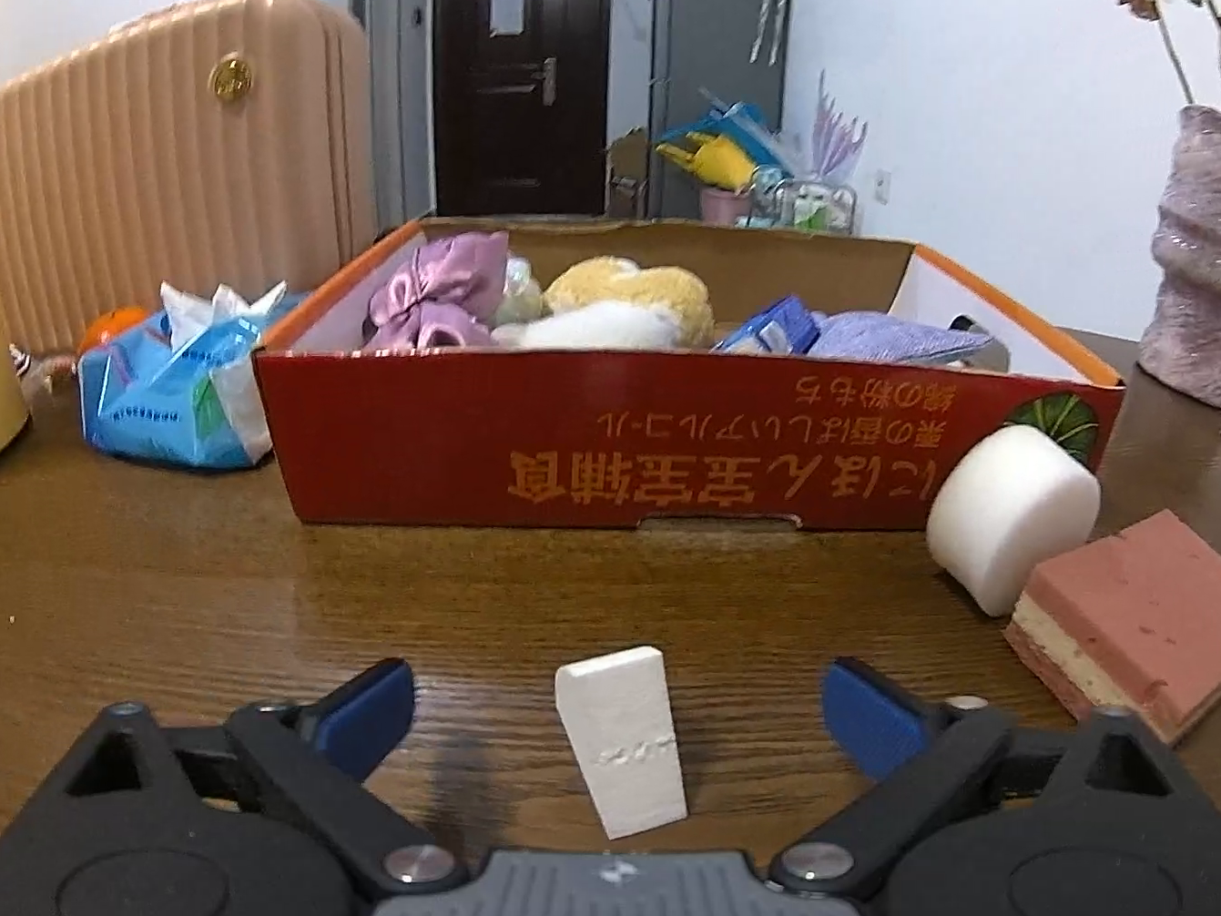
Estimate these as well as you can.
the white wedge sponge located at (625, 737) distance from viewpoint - 14.4 cm
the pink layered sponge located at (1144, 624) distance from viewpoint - 15.8 cm
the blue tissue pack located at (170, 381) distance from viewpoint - 26.1 cm
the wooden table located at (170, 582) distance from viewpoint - 20.9 cm
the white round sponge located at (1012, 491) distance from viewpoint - 19.1 cm
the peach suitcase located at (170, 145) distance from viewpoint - 30.8 cm
